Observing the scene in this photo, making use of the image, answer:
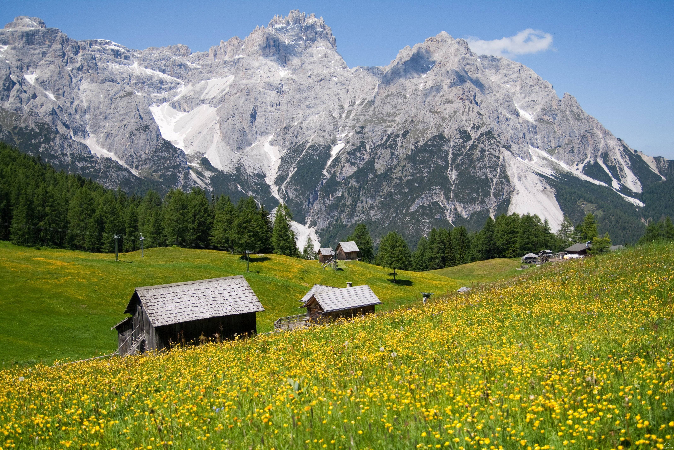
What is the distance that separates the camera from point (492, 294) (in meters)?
23.5

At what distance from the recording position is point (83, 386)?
13.2 m

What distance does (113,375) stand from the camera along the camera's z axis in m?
14.5

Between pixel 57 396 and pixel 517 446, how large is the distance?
1247cm

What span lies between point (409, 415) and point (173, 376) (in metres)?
8.82

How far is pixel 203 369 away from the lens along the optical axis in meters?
13.1

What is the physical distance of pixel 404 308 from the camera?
2562cm

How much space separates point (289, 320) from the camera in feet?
154

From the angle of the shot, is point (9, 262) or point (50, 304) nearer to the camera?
point (50, 304)

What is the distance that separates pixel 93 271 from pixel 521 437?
64.6 metres

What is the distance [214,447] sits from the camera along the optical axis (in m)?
6.98

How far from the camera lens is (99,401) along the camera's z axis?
10.8 metres

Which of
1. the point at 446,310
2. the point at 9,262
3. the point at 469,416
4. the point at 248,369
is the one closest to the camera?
the point at 469,416

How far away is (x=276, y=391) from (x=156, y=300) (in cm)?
2514

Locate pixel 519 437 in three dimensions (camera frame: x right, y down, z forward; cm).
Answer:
(274, 317, 606)

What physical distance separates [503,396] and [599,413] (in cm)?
149

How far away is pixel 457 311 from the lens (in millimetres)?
20047

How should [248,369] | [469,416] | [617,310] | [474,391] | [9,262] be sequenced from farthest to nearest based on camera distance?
[9,262] → [617,310] → [248,369] → [474,391] → [469,416]

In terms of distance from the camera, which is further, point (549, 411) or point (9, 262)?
point (9, 262)

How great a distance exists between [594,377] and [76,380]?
15.9 m

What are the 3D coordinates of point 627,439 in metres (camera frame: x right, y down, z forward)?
(3.97, 2.93, 5.52)

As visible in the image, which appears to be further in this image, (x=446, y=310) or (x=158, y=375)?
(x=446, y=310)

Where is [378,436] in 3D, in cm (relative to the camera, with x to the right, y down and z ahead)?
(68, 343, 656)
